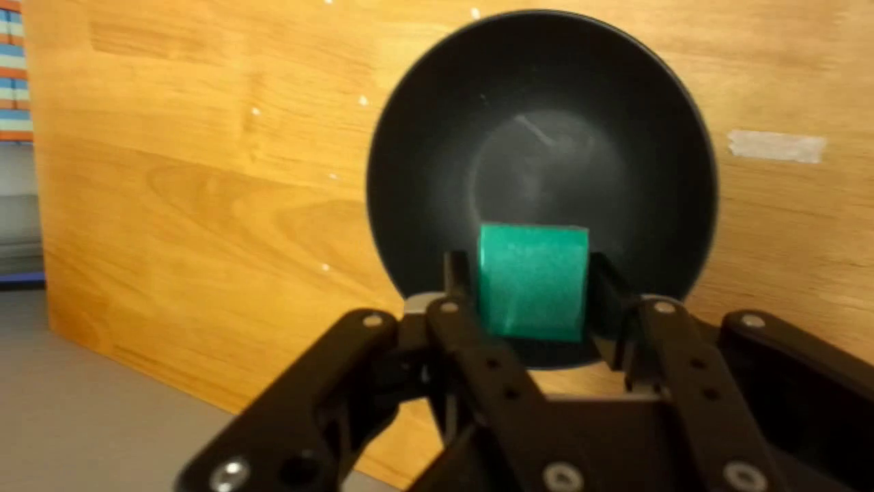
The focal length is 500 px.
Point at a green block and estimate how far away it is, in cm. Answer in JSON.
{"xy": [534, 281], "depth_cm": 14.9}
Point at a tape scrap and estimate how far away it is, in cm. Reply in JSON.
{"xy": [776, 146], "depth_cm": 24.6}
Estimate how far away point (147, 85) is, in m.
0.419
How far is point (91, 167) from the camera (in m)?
0.467
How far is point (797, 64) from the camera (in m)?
0.237
